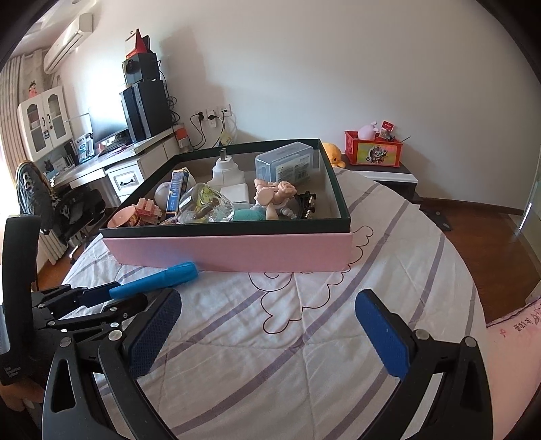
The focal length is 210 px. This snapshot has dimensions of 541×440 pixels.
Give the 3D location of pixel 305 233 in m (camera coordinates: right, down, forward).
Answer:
(0.031, 0.001, 0.162)

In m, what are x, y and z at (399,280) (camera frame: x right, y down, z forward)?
(0.122, 0.045, 0.159)

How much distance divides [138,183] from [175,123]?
1.827 ft

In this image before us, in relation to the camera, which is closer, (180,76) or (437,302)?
(437,302)

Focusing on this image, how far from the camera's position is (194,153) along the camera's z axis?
1.188 feet

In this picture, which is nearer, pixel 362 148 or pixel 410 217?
pixel 410 217

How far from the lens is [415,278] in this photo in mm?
157

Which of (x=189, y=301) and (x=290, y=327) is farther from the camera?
(x=189, y=301)

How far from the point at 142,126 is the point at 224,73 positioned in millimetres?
599

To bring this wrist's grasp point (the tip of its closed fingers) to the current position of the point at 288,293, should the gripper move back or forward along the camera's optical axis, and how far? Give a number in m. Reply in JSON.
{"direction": "forward", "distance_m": 0.043}

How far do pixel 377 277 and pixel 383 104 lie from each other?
4.406 feet

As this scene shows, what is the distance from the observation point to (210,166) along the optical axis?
14.68 inches

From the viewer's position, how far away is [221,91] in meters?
1.087

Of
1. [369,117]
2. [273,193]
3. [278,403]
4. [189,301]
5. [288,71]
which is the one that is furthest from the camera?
[369,117]

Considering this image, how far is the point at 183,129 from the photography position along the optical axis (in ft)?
3.903

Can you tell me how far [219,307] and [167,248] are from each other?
7.9cm

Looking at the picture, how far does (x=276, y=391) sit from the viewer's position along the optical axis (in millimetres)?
109

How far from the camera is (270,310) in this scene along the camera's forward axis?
0.162 metres

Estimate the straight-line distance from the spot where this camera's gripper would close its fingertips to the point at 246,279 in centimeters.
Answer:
6.5

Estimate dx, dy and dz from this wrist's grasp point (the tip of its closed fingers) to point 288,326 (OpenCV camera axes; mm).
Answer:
(16, 36, 19)

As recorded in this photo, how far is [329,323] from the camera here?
14.5 centimetres

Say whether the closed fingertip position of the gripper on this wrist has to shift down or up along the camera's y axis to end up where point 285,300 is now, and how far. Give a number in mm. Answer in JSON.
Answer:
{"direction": "down", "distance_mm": 21}

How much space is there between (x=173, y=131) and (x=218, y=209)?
131.7 cm

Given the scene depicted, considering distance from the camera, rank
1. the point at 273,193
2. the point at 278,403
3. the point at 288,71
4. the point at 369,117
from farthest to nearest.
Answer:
the point at 369,117
the point at 288,71
the point at 273,193
the point at 278,403

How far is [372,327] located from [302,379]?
66mm

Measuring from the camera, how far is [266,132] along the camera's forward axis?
123.8cm

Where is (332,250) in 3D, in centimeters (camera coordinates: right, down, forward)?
(5.6, 1.6, 16.8)
